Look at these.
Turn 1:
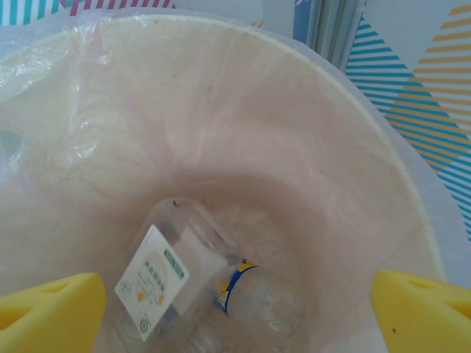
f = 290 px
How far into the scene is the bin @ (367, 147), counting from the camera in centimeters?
12.0 cm.
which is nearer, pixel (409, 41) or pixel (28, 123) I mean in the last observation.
Pixel (28, 123).
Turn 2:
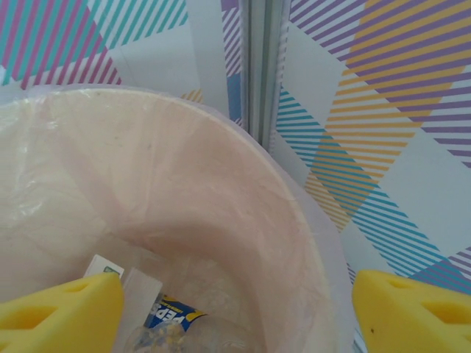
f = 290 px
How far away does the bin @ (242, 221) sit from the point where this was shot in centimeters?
22.6 cm.
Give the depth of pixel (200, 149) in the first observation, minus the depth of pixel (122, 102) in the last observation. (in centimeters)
7.8 cm.
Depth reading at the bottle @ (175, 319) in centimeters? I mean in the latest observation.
28.3 cm.
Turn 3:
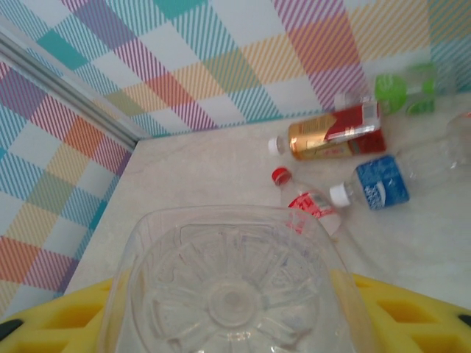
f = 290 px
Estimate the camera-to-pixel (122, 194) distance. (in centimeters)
76.9 cm.
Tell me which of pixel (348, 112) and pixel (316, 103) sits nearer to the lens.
Pixel (348, 112).
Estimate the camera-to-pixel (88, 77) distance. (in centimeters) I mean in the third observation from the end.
18.0 cm.
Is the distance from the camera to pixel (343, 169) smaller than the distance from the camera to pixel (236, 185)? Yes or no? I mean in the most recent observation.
Yes.
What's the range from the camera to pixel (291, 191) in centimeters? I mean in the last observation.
48.0 cm.
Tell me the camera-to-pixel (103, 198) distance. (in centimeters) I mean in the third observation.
84.4 cm.
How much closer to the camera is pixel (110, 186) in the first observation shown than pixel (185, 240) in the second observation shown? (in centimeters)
8.1 cm.
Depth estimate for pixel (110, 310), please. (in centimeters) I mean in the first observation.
30.1 cm.
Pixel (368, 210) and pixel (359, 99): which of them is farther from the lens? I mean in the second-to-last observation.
Pixel (368, 210).
